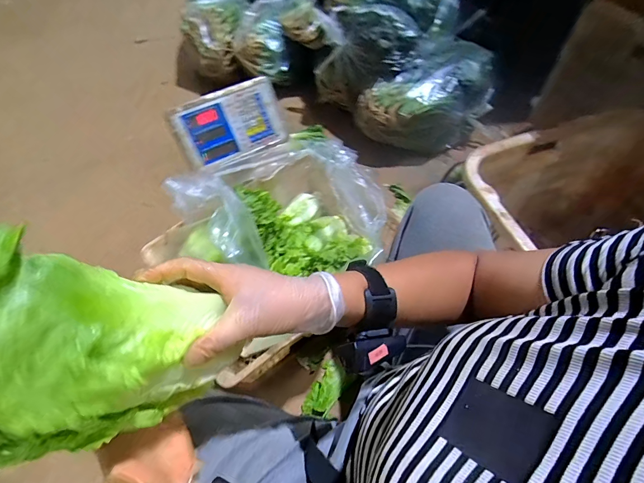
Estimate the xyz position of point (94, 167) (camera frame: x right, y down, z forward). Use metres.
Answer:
(-0.784, -0.253, 1.174)

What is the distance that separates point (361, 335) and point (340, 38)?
41.10 inches

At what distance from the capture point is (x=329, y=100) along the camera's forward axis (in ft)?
4.15

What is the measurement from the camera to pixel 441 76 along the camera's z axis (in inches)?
41.51

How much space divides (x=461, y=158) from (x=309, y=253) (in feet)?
2.58

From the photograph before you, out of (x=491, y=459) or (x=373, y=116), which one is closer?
(x=491, y=459)

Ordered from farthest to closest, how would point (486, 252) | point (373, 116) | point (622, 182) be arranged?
point (373, 116) → point (622, 182) → point (486, 252)

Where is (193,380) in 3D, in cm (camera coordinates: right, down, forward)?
(-10.6, 11.4, 27.9)

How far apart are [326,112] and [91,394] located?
1.30 m

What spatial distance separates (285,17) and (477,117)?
29.86 inches

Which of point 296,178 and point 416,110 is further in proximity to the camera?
point 416,110

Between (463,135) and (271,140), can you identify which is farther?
(463,135)

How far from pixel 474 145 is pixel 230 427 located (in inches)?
47.11

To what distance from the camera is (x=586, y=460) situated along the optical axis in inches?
7.10

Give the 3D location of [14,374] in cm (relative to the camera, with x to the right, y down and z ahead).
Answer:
(-16.5, 7.2, 18.3)

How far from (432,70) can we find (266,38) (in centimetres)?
57.1

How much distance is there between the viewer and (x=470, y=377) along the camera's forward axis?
0.870 feet

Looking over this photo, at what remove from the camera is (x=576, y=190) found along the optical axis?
896 mm

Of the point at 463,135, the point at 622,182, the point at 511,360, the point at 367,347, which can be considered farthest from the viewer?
the point at 463,135

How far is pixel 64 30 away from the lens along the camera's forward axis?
5.535 feet

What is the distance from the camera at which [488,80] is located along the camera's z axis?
43.06 inches

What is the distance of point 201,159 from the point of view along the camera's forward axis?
0.74m

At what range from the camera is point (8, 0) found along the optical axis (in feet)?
5.66
